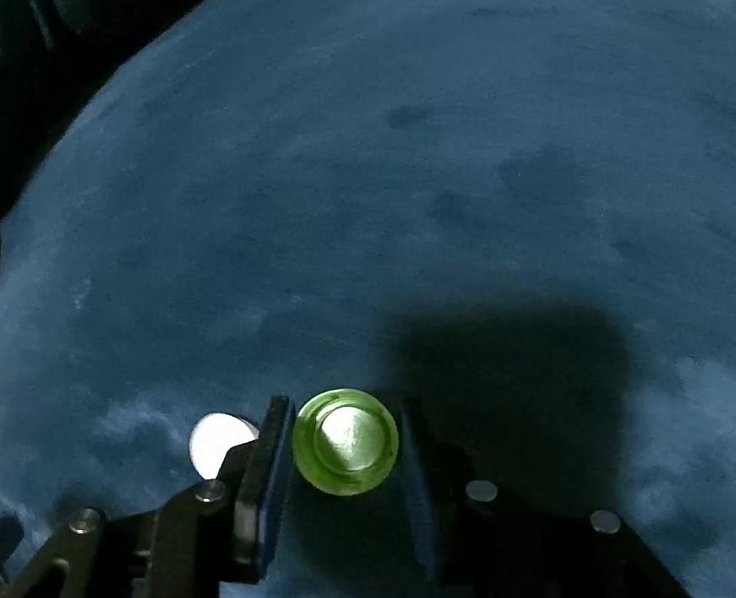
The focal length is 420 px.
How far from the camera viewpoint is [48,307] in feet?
0.821

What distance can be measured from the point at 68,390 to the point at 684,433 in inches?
12.91

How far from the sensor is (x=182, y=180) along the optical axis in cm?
23.2

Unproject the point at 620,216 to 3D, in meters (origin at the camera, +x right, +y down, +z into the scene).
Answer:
(0.104, -0.035, 0.149)

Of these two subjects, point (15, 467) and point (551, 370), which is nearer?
point (551, 370)

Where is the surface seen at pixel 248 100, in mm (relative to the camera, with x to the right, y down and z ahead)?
(-72, -124, 233)

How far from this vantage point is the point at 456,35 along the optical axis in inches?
7.89

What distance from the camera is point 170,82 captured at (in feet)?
0.888

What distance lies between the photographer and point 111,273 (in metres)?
0.232

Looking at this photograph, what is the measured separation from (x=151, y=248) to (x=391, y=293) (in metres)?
0.151

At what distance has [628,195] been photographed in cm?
15.0

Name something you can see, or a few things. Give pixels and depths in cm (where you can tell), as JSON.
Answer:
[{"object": "dark blue plush cushion", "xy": [414, 152], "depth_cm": 18.7}, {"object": "small green bottle cap", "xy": [346, 451], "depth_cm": 11.4}, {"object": "white cap", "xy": [215, 444]}]

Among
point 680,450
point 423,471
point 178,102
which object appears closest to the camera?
point 423,471

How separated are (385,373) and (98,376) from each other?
6.92 inches

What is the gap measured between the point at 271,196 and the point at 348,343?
3.50 inches

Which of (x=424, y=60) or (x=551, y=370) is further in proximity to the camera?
(x=424, y=60)

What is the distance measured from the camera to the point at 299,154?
208 mm

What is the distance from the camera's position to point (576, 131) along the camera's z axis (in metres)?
0.165
